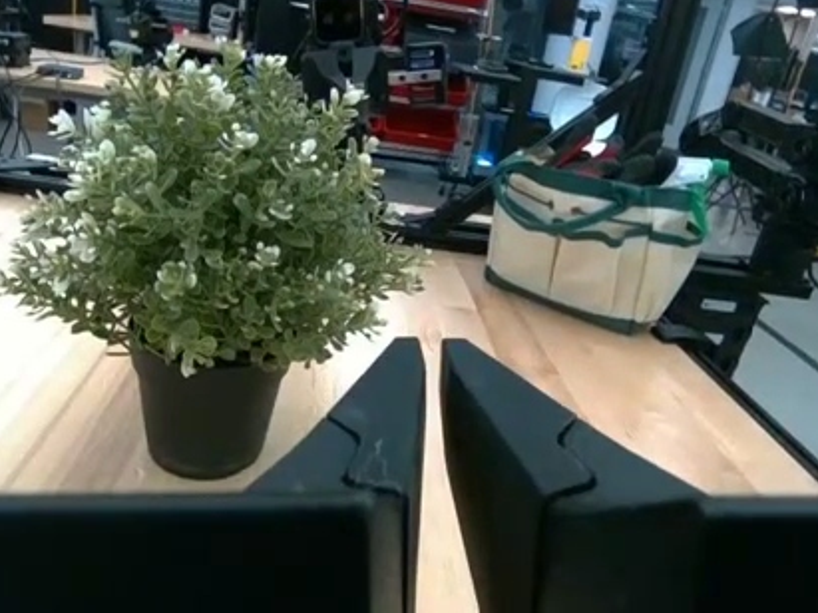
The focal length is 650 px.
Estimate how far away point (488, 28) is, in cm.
485.9
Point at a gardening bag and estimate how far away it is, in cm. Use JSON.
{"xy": [598, 237], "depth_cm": 58.6}
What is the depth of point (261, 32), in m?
4.718
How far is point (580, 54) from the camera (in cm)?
424.5
